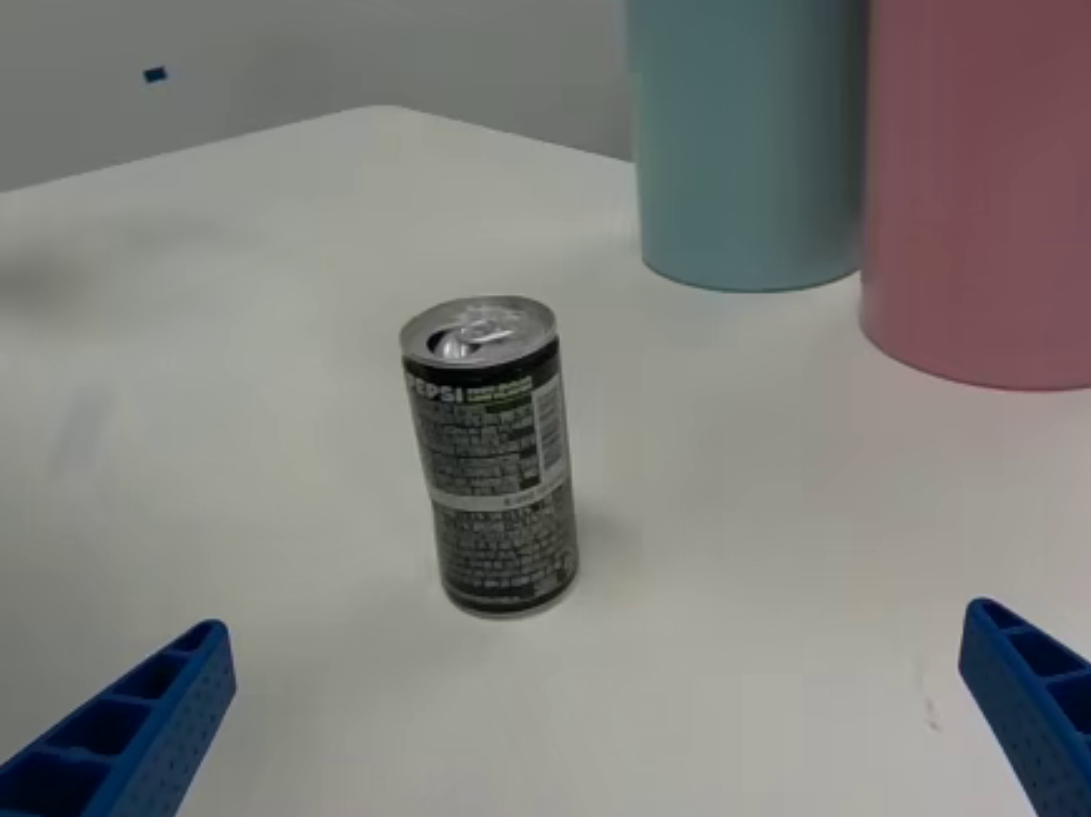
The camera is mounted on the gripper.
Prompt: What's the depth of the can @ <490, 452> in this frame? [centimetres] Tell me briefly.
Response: Along the camera's viewing axis, the can @ <490, 452> is 32 centimetres out.

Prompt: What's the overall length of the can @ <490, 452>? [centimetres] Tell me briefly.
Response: The physical length of the can @ <490, 452> comes to roughly 11 centimetres.

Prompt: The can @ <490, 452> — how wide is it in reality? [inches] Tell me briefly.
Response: The real width of the can @ <490, 452> is roughly 2 inches.

